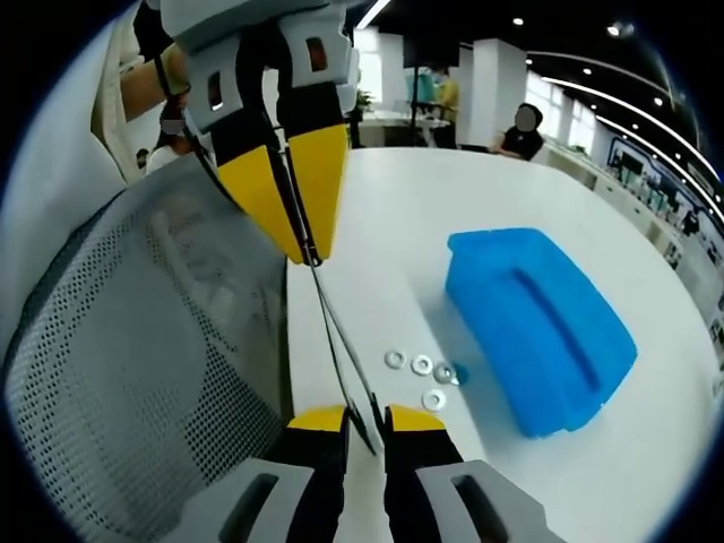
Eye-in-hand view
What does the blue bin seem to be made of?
The blue bin seems to be made of plastic.
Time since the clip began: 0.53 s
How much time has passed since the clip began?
0.53 s have passed since the clip began.
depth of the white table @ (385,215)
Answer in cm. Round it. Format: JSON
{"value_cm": 32}
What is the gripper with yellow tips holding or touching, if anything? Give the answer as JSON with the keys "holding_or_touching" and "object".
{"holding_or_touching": true, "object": "long, thin grey metal object"}
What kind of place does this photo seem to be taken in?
It seems to be taken in a bright indoor office or lab space.
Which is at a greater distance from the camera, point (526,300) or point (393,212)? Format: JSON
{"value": "point (393,212)"}
